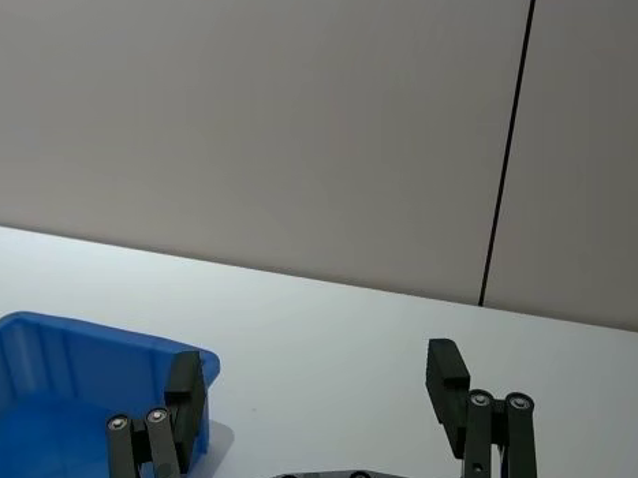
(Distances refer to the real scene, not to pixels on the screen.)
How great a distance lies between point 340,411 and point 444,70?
1.040 ft

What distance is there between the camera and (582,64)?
465mm

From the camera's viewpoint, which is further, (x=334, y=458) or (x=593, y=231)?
(x=593, y=231)

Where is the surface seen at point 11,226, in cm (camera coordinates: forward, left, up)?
(71.3, 41.8, 1.8)

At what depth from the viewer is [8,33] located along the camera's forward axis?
0.595 m

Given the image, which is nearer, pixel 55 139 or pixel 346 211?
pixel 346 211

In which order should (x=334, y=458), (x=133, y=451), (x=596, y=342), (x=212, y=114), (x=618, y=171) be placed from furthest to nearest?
(x=212, y=114), (x=596, y=342), (x=618, y=171), (x=334, y=458), (x=133, y=451)

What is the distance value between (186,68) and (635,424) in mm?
524

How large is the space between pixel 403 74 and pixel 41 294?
43.3 centimetres

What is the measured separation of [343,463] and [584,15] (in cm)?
40.8

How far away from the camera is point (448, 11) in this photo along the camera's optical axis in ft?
1.565

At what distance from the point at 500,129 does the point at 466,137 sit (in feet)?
0.103

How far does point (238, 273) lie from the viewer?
617 millimetres

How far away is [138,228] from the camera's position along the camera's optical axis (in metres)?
0.660

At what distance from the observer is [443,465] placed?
1.272ft

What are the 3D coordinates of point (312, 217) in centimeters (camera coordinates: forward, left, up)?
(59.5, 0.8, 2.4)

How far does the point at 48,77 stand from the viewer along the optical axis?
23.87 inches

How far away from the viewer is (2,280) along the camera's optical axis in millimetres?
578

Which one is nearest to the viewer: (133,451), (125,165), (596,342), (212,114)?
(133,451)

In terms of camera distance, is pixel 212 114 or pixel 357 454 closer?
pixel 357 454

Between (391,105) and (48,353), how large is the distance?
14.62 inches

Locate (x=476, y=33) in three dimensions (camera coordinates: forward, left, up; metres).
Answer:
(0.478, -0.140, 0.184)

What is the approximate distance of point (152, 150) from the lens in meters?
0.612
